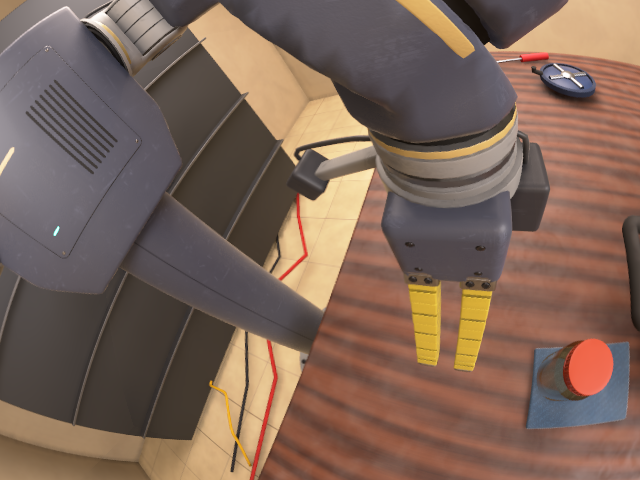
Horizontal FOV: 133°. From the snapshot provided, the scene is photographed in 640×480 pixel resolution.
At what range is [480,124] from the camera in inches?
2.53

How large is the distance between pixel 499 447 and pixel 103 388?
1364 mm

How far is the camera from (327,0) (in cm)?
3.6

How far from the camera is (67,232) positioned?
0.225 metres

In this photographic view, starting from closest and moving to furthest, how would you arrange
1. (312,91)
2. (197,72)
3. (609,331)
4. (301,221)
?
(609,331), (197,72), (301,221), (312,91)

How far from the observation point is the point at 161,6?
0.744 ft

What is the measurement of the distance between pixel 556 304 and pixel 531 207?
359 mm

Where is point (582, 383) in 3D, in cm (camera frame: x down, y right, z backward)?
(14.6, 26.6, -16.0)

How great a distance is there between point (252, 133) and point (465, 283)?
1539mm

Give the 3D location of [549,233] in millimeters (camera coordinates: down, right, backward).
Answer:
(-11, 399, -363)

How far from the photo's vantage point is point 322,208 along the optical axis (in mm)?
1729

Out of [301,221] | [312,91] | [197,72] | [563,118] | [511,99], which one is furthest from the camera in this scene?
[312,91]

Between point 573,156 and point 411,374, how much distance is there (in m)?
0.556

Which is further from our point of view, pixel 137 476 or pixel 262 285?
pixel 137 476

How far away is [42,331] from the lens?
61.4 cm

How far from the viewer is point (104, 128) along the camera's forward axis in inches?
9.33

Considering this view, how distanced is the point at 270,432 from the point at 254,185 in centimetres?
129.8

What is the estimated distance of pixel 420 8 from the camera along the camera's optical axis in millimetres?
35

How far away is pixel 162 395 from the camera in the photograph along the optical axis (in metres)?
1.061

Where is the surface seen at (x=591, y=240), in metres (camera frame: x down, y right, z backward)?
(0.001, 0.470, -0.311)

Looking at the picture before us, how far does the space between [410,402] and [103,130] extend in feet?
1.810

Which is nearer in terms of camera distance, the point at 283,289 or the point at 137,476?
the point at 283,289

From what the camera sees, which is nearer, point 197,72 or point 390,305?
point 390,305
